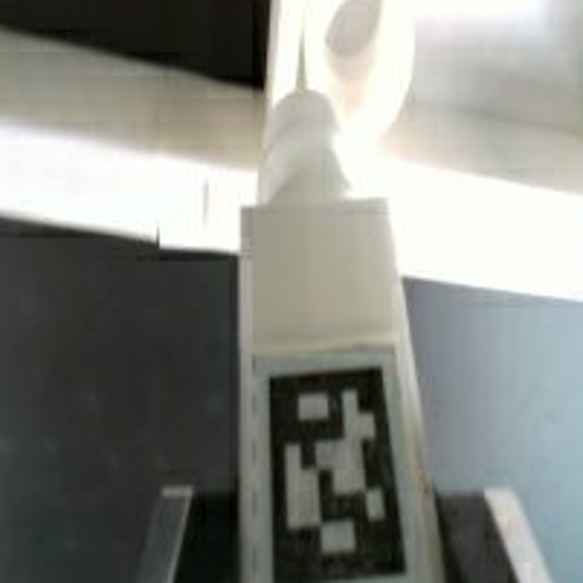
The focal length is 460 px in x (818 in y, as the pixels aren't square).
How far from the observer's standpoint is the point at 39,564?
0.974 feet

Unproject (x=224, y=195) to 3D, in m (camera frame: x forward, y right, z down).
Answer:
(0.158, -0.023, -0.019)

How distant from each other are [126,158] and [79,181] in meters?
0.016

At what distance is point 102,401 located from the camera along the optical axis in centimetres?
24.1

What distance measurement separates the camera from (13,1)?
0.159m

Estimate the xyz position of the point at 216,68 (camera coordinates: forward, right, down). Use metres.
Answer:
(0.172, -0.028, -0.047)

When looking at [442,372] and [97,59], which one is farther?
[442,372]

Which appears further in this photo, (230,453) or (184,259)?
(230,453)

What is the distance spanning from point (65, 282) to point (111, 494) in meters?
0.094

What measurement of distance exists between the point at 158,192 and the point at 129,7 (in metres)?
0.040

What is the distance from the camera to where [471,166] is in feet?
0.537

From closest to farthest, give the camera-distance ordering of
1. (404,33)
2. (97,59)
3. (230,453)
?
1. (404,33)
2. (97,59)
3. (230,453)

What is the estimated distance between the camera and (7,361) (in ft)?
0.740

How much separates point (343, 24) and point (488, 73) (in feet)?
0.194

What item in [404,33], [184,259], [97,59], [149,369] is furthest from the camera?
[149,369]

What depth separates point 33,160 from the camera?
0.489 feet

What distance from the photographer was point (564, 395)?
261 millimetres

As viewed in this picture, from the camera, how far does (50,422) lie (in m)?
0.245

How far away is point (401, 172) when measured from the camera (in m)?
0.159

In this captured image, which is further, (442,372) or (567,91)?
(442,372)

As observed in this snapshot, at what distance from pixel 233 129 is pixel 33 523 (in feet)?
0.687

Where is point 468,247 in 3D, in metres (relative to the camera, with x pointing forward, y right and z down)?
(0.173, 0.068, -0.009)

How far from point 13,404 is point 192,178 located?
147mm
